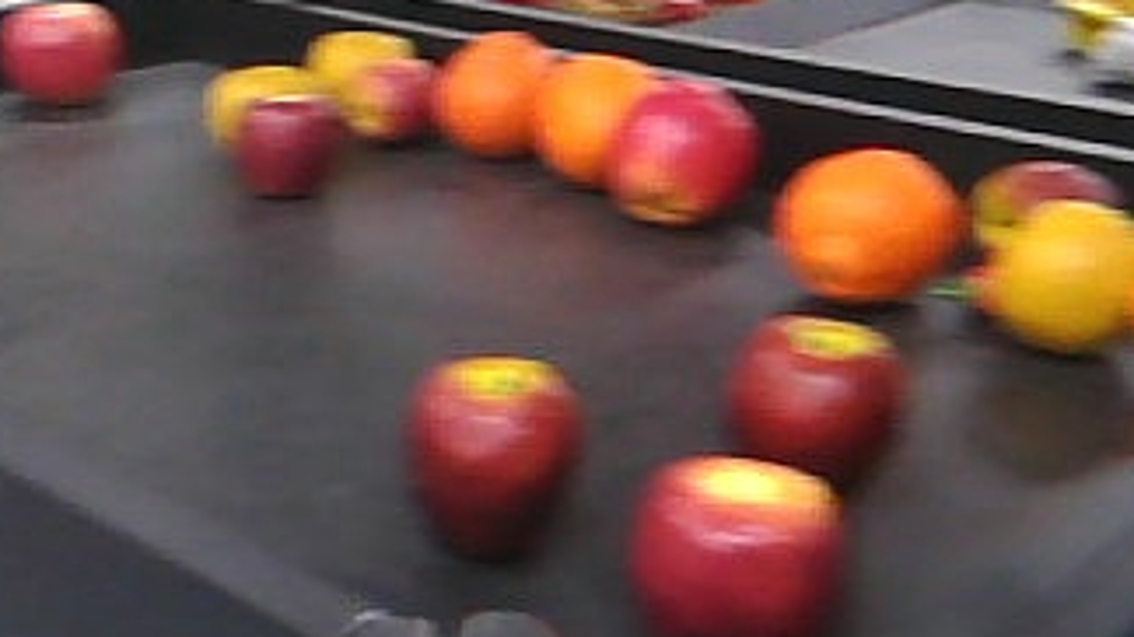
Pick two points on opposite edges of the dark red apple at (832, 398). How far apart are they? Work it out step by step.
Real span ≈ 7.1 cm
Opposite edges: (735, 363), (896, 422)
Span in pixels = √((896 − 735)² + (422 − 363)²) = 171 px
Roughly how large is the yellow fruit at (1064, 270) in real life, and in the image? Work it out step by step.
Real span ≈ 8.1 cm
Opposite edges: (1039, 347), (1088, 201)
Span in pixels = √((1088 − 1039)² + (347 − 201)²) = 154 px
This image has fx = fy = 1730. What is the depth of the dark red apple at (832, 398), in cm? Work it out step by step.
Depth = focal length × real span ÷ span in pixels = 1730 × 7.1 ÷ 171 = 71.8 cm
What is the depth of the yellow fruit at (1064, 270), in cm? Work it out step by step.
Depth = focal length × real span ÷ span in pixels = 1730 × 8.1 ÷ 154 = 91.0 cm
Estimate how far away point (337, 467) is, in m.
0.81
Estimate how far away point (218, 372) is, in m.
0.92
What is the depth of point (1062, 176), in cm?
100.8
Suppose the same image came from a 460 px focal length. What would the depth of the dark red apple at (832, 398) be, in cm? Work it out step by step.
Depth = focal length × real span ÷ span in pixels = 460 × 7.1 ÷ 171 = 19.1 cm
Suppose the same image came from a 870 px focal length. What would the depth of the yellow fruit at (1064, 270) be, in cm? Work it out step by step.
Depth = focal length × real span ÷ span in pixels = 870 × 8.1 ÷ 154 = 45.8 cm
